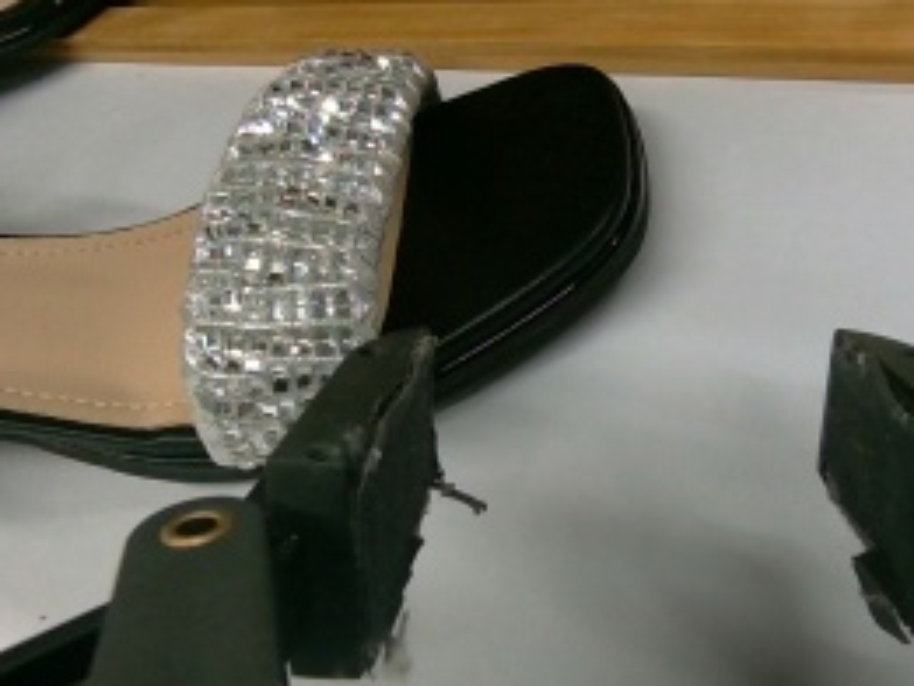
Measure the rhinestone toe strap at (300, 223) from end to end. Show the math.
Actual size ~ 8.4 cm
Edges: (244, 466), (340, 53)
Size in pixels = sqrt((340 - 244)**2 + (466 - 53)**2) = 424 px
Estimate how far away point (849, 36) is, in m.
0.179
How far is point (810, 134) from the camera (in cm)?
17.7
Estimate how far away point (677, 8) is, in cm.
20.0
